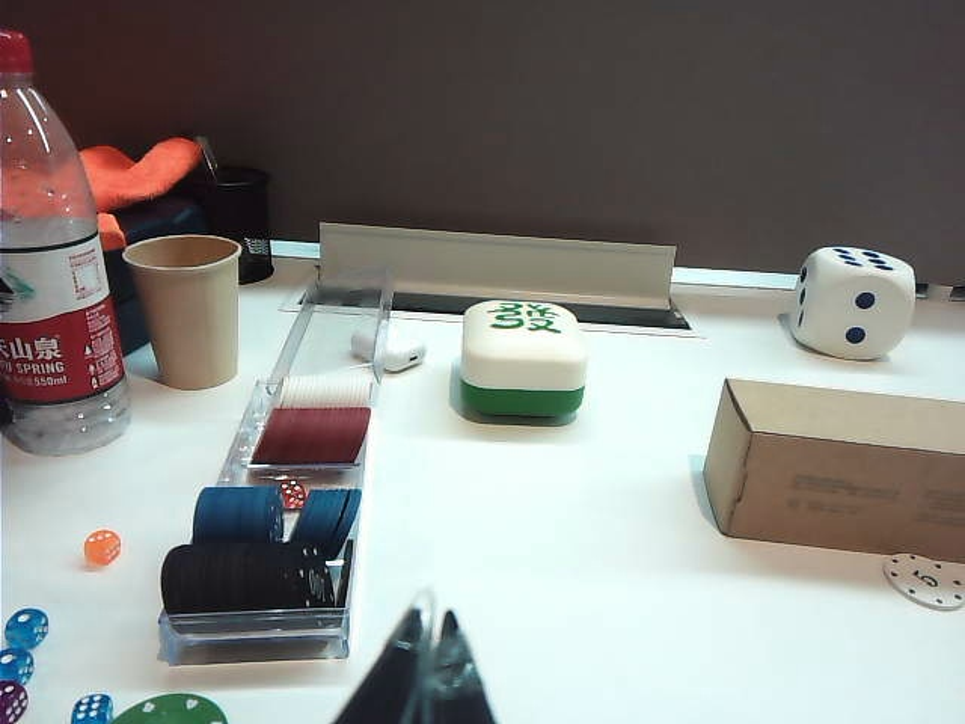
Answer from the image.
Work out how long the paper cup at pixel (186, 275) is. 10.9 centimeters
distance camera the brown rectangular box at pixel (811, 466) 35.7 centimeters
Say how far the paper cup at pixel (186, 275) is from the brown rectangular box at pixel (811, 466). 38.9 centimeters
